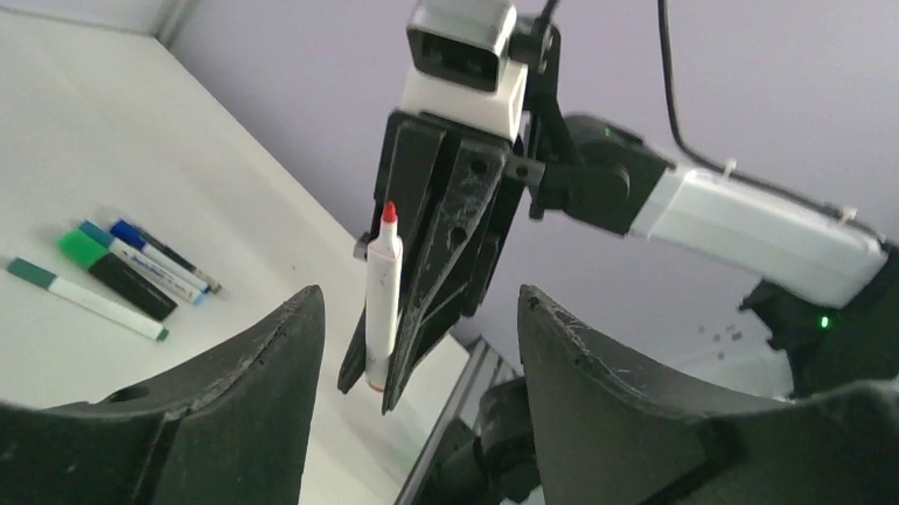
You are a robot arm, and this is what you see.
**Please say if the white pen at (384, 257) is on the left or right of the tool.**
left

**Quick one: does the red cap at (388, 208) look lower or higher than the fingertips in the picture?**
higher

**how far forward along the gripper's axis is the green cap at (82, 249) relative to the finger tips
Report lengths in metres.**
0.174

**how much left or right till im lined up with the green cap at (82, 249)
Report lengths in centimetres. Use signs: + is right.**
-28.4

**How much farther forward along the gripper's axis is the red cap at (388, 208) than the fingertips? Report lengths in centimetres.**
3.4

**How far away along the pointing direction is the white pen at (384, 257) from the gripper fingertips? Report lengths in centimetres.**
2.7

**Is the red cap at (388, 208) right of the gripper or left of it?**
left

